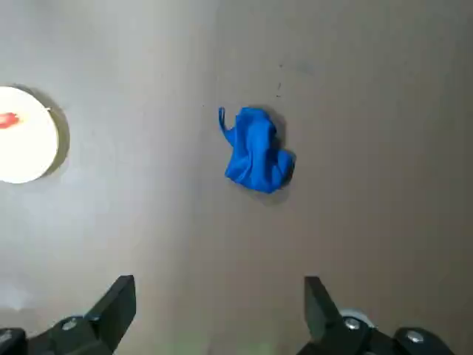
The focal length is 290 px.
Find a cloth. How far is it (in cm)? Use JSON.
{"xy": [255, 151], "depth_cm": 52.0}
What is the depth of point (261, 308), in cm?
61.2
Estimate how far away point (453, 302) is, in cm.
59.7
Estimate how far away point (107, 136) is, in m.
0.559
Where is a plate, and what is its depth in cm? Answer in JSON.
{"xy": [26, 148], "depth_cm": 55.2}
